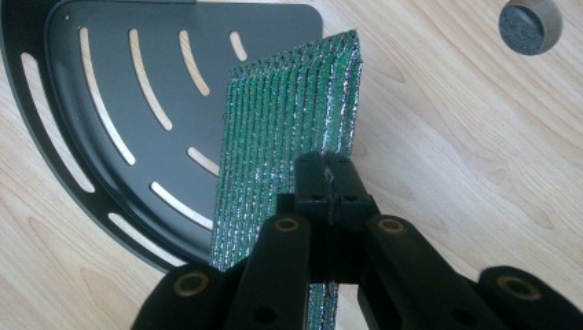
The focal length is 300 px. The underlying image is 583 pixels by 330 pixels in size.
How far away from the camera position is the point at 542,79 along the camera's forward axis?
0.23 m

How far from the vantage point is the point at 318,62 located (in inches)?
4.87

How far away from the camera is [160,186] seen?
0.24 m

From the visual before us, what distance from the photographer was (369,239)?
0.07 meters

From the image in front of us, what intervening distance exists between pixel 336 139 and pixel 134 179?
0.614ft

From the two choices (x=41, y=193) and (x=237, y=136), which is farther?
(x=41, y=193)

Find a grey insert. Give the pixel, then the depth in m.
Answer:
[530, 25], 0.235 m

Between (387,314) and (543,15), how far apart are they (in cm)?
29.1

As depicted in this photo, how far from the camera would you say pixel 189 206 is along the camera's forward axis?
0.23m

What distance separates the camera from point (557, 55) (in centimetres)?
23.4

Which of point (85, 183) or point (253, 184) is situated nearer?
point (253, 184)

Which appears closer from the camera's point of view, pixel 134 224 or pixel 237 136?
pixel 237 136

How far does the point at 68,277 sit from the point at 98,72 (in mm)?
166

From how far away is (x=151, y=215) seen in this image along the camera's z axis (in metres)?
0.23

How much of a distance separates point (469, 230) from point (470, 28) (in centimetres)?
15.9

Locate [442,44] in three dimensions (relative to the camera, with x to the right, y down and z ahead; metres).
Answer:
(0.119, -0.095, 0.234)

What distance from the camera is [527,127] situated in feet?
0.77

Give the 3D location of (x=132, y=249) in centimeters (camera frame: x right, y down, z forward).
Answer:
(-10.4, 5.6, 19.6)
